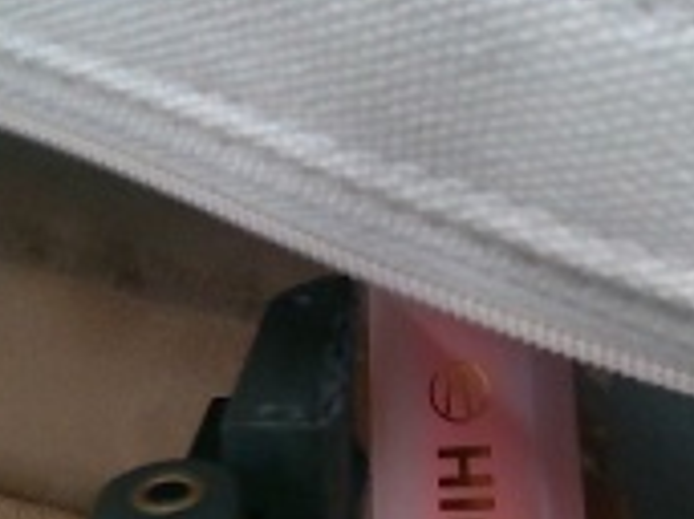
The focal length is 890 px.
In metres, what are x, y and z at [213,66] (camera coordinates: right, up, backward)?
(-0.010, 0.015, -0.070)

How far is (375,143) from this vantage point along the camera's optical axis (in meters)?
0.067

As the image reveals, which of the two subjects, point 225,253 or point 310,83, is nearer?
point 310,83

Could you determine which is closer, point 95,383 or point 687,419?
point 687,419

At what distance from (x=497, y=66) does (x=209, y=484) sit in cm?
3.8

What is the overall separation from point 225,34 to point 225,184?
12mm

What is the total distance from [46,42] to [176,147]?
0.013m

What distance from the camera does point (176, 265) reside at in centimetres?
13.4

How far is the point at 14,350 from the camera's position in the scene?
13.2 centimetres

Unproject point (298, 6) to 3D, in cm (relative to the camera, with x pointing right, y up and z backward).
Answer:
(-0.3, 1.8, -6.4)

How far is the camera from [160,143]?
74 mm

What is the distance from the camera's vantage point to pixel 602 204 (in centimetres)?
6.3

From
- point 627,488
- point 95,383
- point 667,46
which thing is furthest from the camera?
point 95,383

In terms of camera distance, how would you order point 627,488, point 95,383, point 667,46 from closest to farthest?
point 667,46, point 627,488, point 95,383

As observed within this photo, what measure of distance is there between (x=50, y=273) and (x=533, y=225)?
9.1 centimetres

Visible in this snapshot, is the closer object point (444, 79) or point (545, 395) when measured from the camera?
point (444, 79)

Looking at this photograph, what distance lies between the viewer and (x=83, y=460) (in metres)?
0.126

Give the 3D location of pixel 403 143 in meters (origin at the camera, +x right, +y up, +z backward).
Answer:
(0.004, 0.009, -0.067)

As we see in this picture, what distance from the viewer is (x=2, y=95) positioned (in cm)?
7.8

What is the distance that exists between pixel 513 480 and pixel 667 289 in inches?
1.11

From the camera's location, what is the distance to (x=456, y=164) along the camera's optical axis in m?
0.066

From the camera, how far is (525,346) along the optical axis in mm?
86
